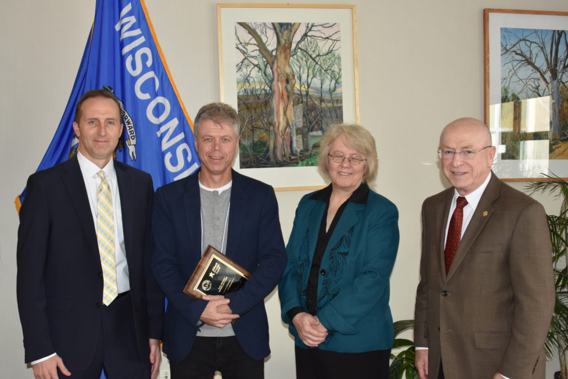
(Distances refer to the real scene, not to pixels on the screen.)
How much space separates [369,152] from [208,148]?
0.77 meters

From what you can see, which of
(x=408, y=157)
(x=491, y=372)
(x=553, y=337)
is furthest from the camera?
(x=408, y=157)

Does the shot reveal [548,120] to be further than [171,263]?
Yes

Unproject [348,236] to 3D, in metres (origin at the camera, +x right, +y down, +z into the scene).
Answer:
(0.30, 0.22, 2.19)

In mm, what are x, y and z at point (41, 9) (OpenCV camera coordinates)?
(-1626, -1211, 3172)

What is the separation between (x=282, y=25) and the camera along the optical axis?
339 cm

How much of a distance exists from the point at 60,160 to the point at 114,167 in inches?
35.4

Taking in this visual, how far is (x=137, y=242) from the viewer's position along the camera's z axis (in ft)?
7.17

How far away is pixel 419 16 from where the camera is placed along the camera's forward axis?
11.8 ft

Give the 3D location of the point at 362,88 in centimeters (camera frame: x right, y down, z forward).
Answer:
(59, -76, 354)

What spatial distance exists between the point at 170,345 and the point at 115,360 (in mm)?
241

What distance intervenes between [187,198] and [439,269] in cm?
116

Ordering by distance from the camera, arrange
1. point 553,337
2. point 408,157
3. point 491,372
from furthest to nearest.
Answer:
point 408,157, point 553,337, point 491,372

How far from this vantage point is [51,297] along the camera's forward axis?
1992 mm

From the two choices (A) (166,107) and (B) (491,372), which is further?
(A) (166,107)

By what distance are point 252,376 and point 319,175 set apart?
167 centimetres

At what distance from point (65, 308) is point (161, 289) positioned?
0.44 m

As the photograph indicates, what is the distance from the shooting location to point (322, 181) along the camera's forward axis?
346 cm

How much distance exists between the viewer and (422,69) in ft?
11.9

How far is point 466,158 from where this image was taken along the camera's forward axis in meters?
1.96

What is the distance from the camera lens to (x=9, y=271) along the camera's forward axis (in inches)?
124

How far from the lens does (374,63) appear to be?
355cm

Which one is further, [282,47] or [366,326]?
[282,47]
